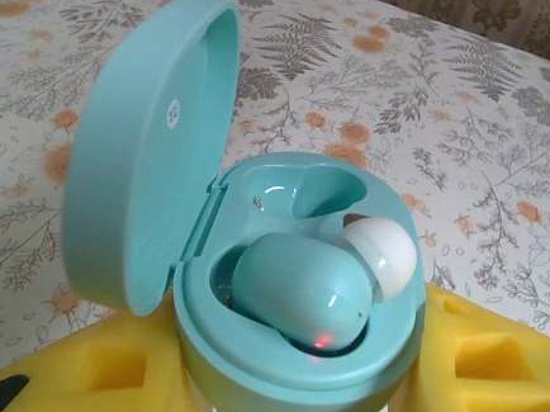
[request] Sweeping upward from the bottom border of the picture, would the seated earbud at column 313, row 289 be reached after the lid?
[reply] no
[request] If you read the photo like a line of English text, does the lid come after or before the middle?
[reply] before
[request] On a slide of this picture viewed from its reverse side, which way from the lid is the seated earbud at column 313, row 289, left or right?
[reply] left
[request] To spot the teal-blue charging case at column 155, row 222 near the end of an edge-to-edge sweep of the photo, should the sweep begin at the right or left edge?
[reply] right
